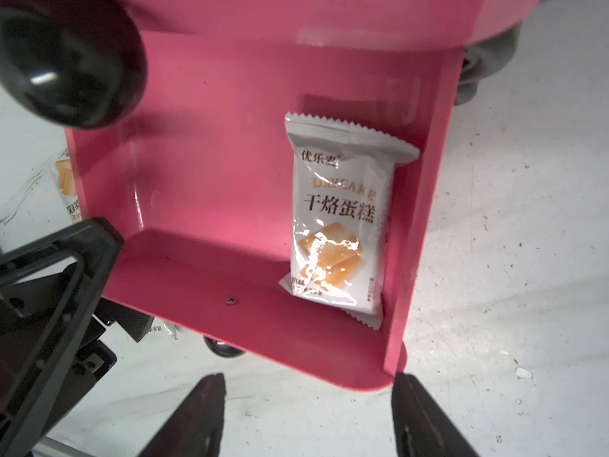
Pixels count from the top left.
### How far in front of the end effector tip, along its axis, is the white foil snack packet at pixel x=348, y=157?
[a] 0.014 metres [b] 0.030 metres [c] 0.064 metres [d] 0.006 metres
c

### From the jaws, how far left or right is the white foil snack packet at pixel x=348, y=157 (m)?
Right 0.015 metres

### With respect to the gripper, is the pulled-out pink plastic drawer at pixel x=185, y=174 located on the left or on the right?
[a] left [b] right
a

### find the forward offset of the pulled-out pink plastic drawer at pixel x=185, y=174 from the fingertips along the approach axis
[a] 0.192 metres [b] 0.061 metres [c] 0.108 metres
c

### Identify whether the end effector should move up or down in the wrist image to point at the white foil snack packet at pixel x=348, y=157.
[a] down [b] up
b

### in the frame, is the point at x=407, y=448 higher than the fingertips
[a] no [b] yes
a

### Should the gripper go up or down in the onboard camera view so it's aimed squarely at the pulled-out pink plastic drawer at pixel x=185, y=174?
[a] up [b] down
a

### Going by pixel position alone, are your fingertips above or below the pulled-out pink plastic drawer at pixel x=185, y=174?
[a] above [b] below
b

